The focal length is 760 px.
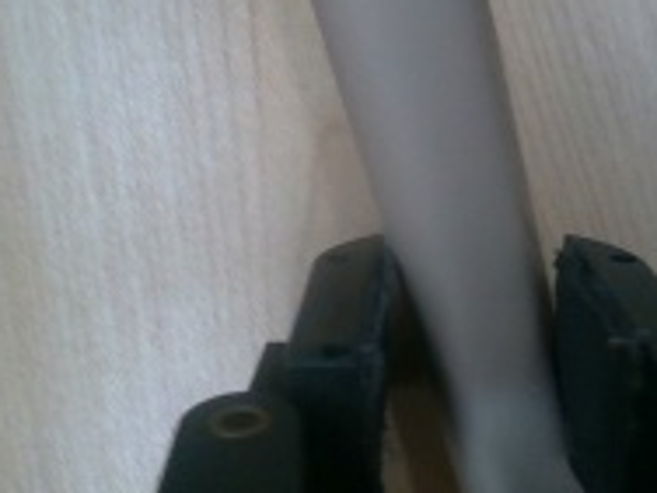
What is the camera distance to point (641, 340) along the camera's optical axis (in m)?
0.071

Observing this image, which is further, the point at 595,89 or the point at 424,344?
the point at 595,89

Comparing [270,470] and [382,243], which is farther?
[382,243]

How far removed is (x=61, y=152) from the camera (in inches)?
4.73

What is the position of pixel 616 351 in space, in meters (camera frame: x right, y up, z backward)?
(0.029, -0.010, -0.072)

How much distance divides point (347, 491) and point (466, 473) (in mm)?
20

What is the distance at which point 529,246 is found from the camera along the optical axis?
8.5cm

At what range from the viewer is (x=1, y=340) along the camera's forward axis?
0.118 meters

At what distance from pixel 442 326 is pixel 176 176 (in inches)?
2.04

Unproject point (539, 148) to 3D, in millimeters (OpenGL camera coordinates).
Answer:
(32, 15, -113)

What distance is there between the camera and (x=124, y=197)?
4.66 inches

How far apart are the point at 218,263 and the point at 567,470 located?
0.191 ft

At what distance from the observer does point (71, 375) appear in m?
0.116

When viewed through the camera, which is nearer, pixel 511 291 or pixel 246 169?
pixel 511 291

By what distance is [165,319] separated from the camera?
0.116 meters

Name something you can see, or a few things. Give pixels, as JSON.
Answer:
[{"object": "handle", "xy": [410, 61]}]

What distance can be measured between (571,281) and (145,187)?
6.6 centimetres

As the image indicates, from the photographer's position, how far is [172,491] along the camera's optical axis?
0.205ft
